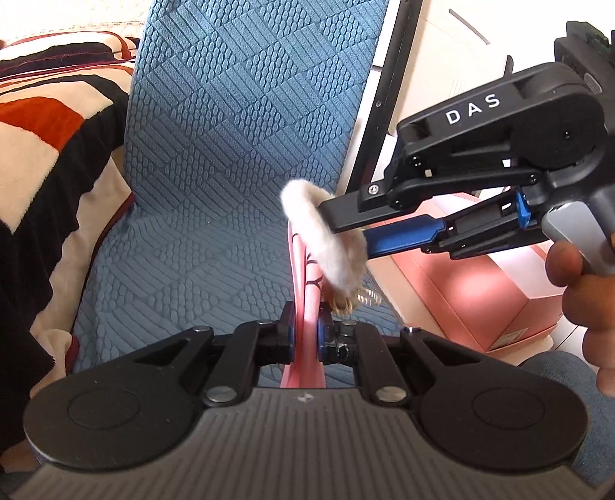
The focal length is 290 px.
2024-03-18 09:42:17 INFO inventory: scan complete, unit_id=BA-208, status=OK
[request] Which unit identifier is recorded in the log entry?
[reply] The recorded unit identifier is BA-208.
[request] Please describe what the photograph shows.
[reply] The photograph shows a pink item with a fluffy white part between the jaws of a black gripper, with a second black gripper marked "DAS" reaching in from the right, in front of a blue quilted cover, a striped fabric and a pink box.
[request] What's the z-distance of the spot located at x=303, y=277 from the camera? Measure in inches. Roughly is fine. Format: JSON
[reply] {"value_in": 5}
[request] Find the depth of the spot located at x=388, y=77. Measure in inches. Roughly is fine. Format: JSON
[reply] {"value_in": 16}
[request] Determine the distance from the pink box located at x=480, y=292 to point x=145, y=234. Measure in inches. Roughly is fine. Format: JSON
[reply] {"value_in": 18}
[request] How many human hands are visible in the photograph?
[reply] One human hand is visible.
